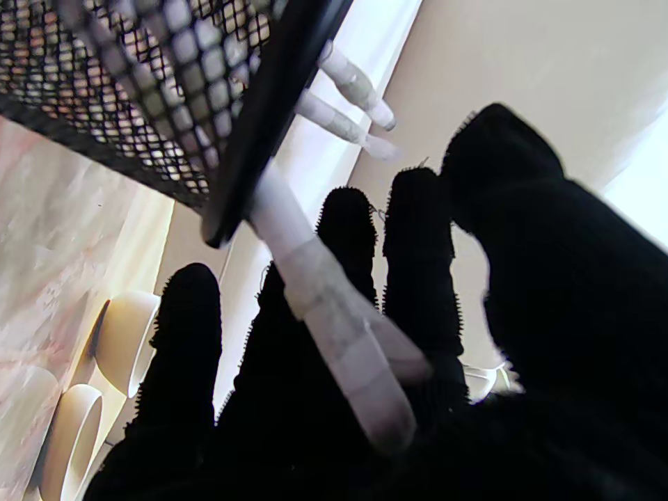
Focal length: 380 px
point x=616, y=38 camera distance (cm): 29
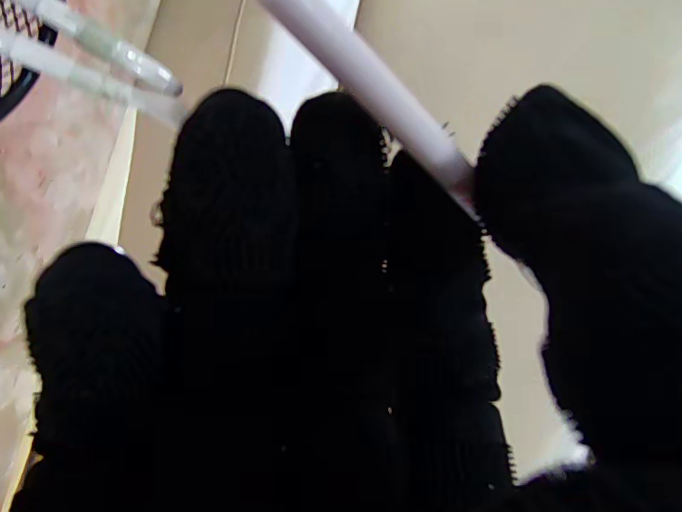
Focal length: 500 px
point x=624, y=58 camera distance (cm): 30
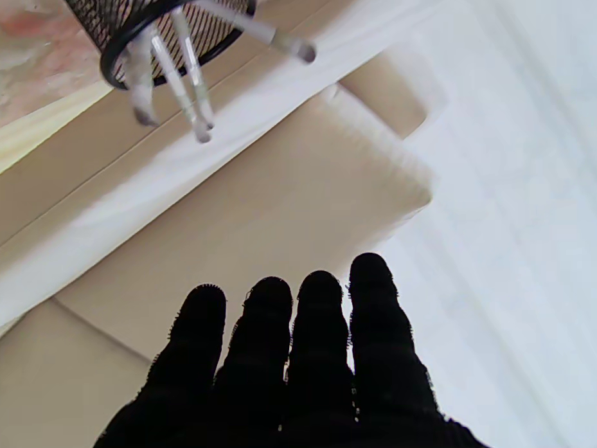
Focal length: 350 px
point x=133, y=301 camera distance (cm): 39
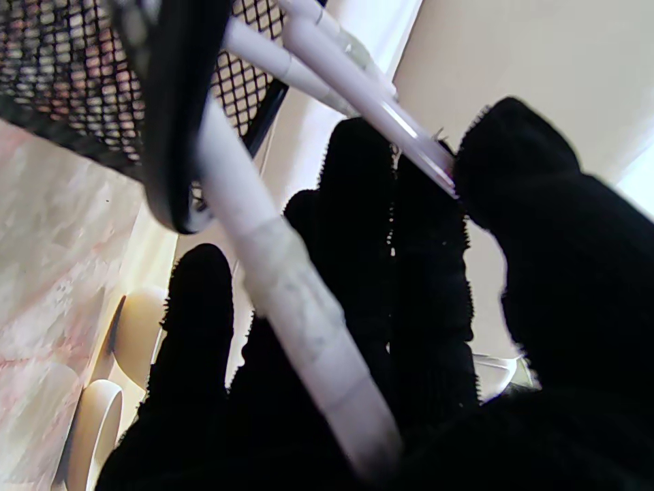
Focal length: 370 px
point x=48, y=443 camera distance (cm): 41
